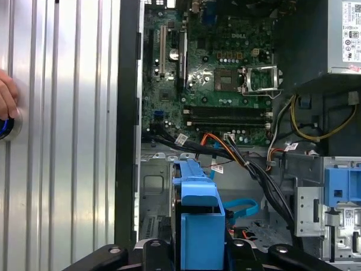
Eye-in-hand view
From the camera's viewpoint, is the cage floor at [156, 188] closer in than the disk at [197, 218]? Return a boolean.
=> false
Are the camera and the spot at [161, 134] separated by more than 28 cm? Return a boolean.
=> true
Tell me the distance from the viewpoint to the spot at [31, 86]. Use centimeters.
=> Around 43 cm.
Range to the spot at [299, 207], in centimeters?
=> It's about 29 cm away.
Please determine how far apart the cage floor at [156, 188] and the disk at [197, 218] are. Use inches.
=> I get 13 in.
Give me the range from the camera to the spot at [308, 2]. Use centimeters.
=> 34 cm.
